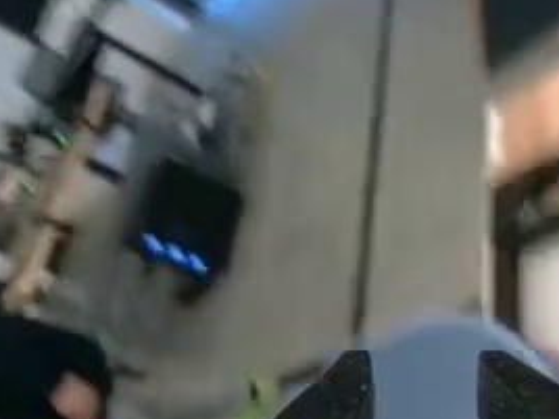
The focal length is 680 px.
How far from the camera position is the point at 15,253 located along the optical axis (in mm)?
3053

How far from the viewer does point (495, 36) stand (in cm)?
205.7

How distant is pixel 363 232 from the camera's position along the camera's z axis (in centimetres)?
224.8

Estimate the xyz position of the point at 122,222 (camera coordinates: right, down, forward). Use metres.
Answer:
(-0.709, 0.065, 3.219)

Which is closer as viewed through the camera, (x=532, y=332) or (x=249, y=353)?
(x=532, y=332)

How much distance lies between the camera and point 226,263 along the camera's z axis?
311.9 cm

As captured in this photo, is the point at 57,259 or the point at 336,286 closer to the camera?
the point at 336,286

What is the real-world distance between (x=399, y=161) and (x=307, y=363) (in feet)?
2.415

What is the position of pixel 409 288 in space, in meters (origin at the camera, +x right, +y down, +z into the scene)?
(0.376, 0.228, 1.895)

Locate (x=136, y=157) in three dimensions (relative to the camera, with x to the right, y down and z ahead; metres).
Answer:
(-0.685, -0.247, 3.455)

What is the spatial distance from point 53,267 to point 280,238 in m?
0.978

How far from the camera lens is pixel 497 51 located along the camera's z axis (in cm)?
201.1

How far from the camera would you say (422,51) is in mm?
2441

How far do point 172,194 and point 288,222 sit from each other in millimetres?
606

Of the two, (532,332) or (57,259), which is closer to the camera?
(532,332)

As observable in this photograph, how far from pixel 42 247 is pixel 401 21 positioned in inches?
67.35

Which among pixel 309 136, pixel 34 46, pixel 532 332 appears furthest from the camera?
pixel 34 46

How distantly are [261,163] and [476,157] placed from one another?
1.579 meters

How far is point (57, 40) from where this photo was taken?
3725mm

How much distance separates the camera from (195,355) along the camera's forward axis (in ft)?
9.993

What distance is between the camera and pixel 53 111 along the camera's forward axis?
3.573 metres

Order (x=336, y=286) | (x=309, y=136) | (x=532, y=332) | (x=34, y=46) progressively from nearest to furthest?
(x=532, y=332) → (x=336, y=286) → (x=309, y=136) → (x=34, y=46)

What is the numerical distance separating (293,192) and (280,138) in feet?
1.545
